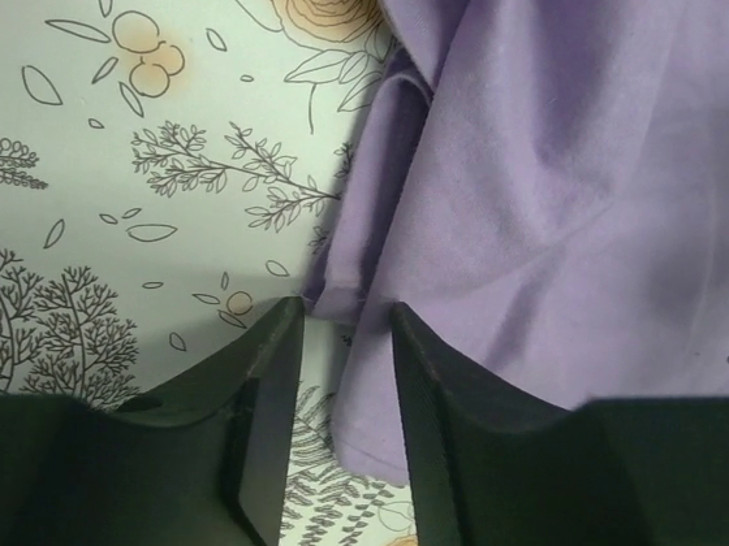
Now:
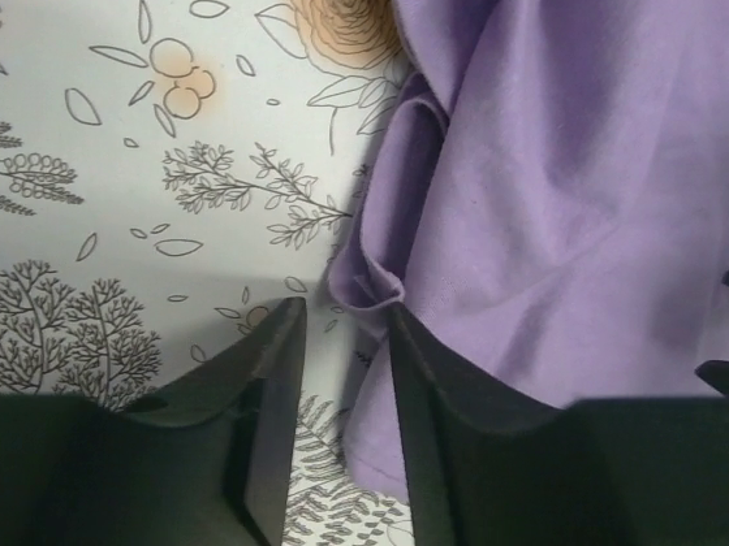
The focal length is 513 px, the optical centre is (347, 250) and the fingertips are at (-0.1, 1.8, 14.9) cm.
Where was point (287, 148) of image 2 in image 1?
[263, 127]
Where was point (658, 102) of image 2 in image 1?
[653, 73]
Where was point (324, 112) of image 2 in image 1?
[302, 88]
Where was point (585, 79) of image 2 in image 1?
[577, 51]
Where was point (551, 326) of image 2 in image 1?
[542, 307]
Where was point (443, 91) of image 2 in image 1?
[426, 65]
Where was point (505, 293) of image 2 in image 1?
[493, 273]
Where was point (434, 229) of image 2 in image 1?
[414, 209]
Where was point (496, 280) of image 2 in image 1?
[483, 260]
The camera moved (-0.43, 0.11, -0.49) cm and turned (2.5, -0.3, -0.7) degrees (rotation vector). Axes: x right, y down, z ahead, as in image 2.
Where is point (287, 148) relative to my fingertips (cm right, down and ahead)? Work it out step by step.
In image 1: (263, 127)
Lens distortion: small
With the camera's turn undone = (263, 127) rotated by (-2.5, 0.3, 0.7) degrees = (268, 150)
Parallax in x = 268 - 287 = -19 px
Pixels from centre = 268 - 347 = -79 px
Depth = (focal length * move right - pixels from centre * move ahead) / parallax = (513 * (-0.43) - (-79) * (-0.49)) / (-19) = (-220.59 - 38.71) / (-19) = -259.3 / (-19) = 13.6 cm
Right of the camera = (x - centre x) * depth / focal length = (287 - 347) * 13.6 / 513 = -1.6 cm
Down from the camera = (y - centre y) * depth / focal length = (148 - 250) * 13.6 / 513 = -2.7 cm
Offset = (right, down, depth) - fingertips = (-1.6, -2.7, 13.6) - (-0.1, 1.8, 14.9) = (-1.5, -4.5, -1.3) cm
Between the fingers? no
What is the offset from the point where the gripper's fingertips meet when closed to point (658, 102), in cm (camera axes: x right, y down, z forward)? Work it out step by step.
In image 1: (653, 73)
Lens distortion: small
With the camera's turn undone = (653, 73) rotated by (-2.5, 0.3, 0.7) degrees = (654, 101)
Parallax in x = 654 - 658 = -4 px, too small to triangulate
Depth by eye ~ 14.9 cm
Right of the camera ~ 9.2 cm
Down from the camera ~ -4.4 cm
Offset = (right, down, depth) - fingertips = (9.2, -4.4, 14.9) - (-0.1, 1.8, 14.9) = (9.3, -6.2, 0.0) cm
Between the fingers? no
